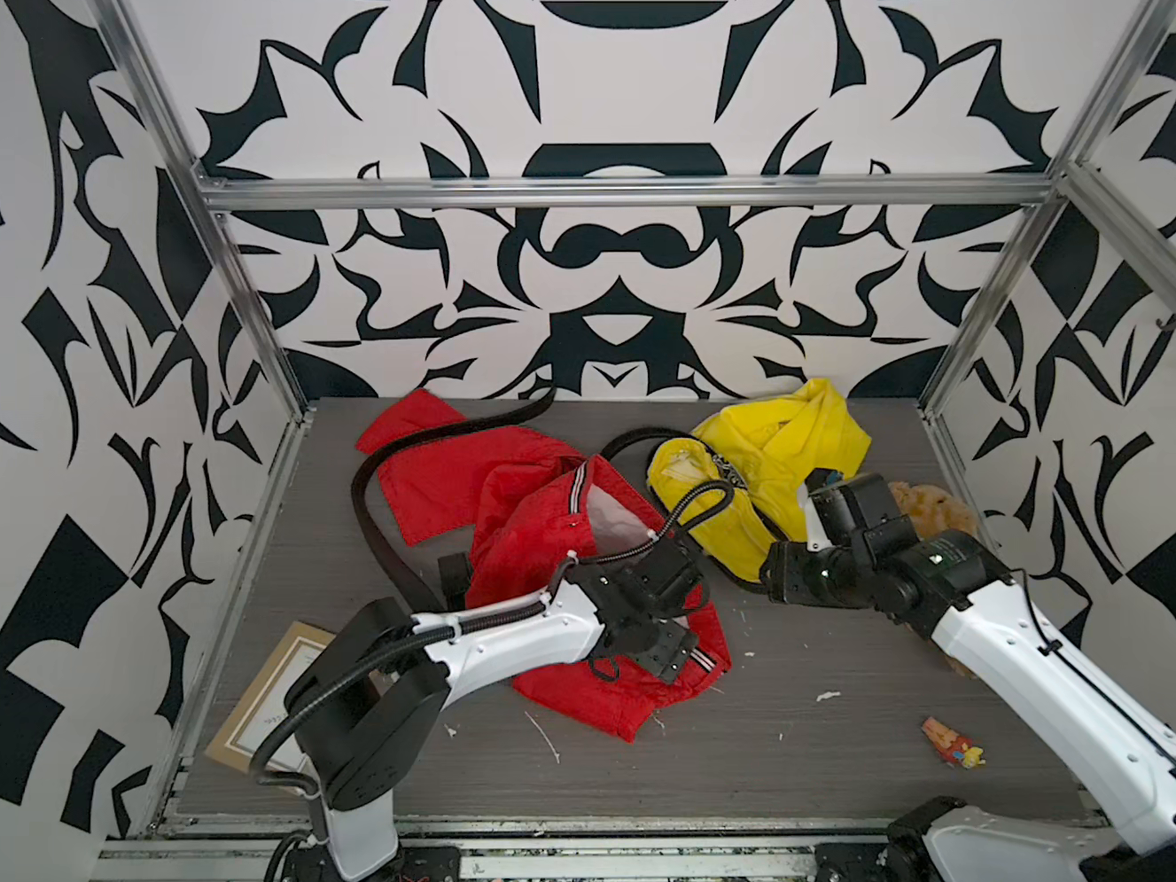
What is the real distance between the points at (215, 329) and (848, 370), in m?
1.066
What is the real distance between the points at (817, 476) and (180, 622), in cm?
85.6
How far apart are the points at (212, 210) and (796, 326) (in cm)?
91.8
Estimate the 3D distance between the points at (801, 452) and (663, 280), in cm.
35.2
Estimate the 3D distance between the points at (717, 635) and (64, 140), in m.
0.953
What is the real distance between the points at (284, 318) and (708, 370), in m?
0.738
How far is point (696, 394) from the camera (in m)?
1.266
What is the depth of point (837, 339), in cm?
116.7
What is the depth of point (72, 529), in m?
0.741
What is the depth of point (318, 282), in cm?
106.9
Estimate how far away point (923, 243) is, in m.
1.032
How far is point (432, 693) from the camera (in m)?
0.456
